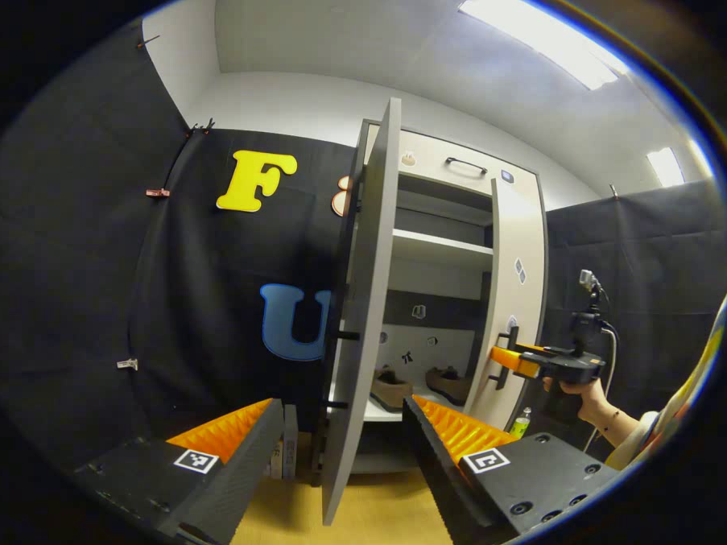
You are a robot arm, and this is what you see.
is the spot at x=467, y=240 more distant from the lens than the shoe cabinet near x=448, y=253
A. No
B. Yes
B
